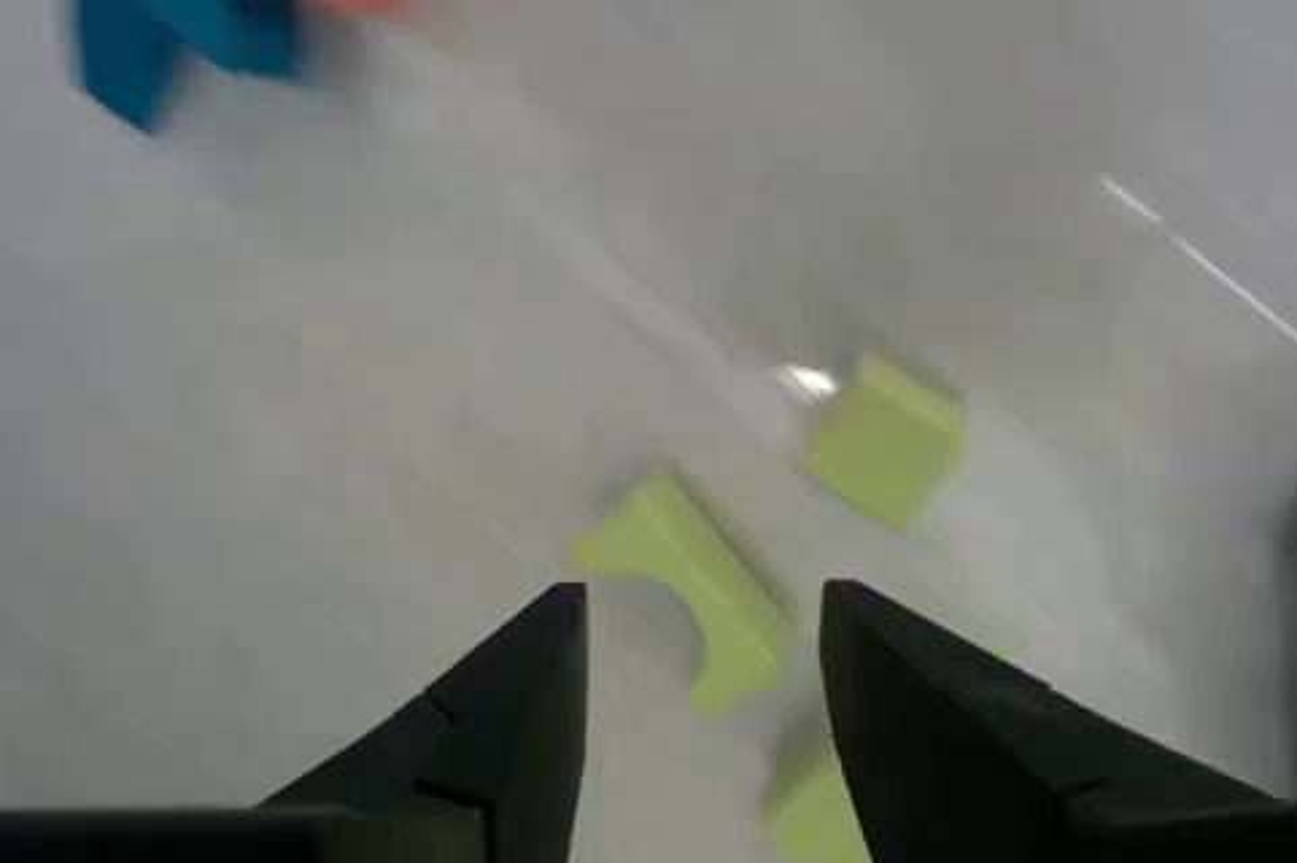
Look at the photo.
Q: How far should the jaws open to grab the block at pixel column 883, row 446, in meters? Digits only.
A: 0.031
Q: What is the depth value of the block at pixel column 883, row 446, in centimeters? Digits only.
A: 20.8
